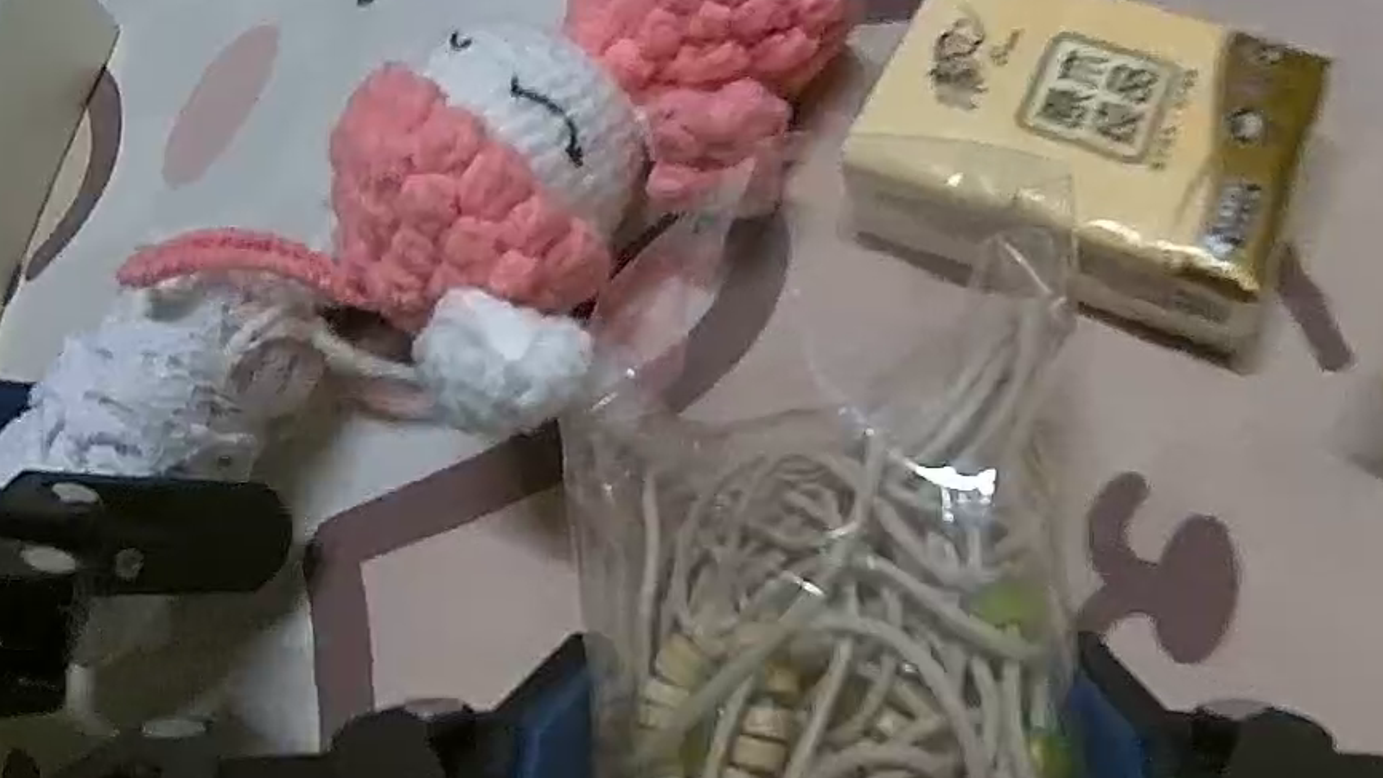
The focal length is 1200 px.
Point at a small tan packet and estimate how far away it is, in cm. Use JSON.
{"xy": [1166, 122], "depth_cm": 18.8}
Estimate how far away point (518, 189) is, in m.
0.18
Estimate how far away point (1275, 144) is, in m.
0.18
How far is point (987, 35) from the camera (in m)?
0.20
